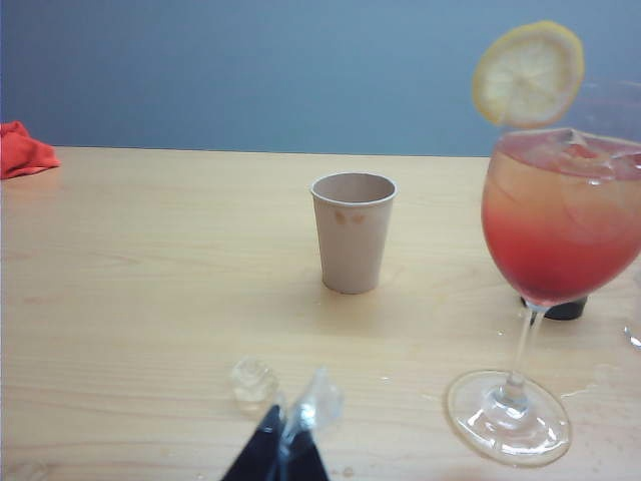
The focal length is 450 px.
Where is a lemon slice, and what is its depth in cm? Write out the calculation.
Position in the image: (528, 75)
Endpoints: (474, 74), (583, 74)
Size in the image = 583 - 474 = 109 px
Actual size ≈ 4.9 cm
Depth = focal length * actual size / size in the image = 450 * 4.9 / 109 = 20.2 cm
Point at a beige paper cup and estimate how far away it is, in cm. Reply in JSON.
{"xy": [348, 210], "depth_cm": 36.1}
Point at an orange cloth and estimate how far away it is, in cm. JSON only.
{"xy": [25, 155], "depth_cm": 68.0}
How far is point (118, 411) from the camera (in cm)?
29.3
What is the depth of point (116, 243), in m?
0.492
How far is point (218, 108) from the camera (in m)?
0.765
